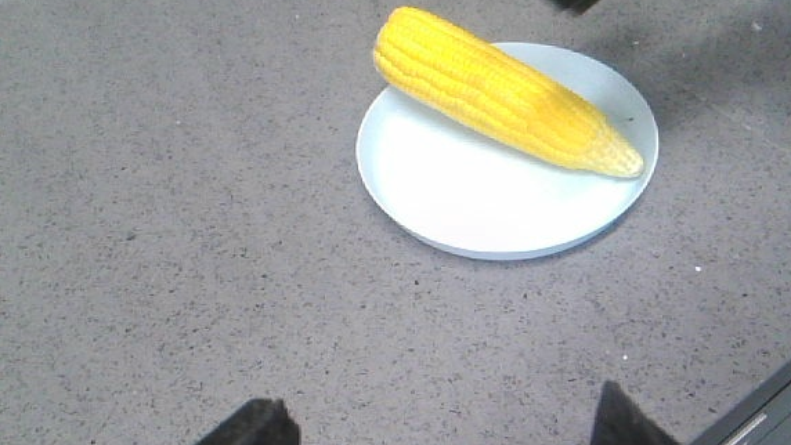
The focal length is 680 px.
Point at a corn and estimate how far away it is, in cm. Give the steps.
Pixel: (427, 55)
Edge pixels: (381, 32), (640, 172)
Apparent span = √((640 − 381)² + (172 − 32)²) = 294 px
Physical span ≈ 17.9 cm
Distance = focal length × physical span / apparent span = 680 × 17.9 / 294 = 41.4 cm
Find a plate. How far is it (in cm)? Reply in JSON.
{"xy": [463, 192], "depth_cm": 41.4}
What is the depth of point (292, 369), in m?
0.358
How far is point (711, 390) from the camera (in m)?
0.333
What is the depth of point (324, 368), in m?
0.357
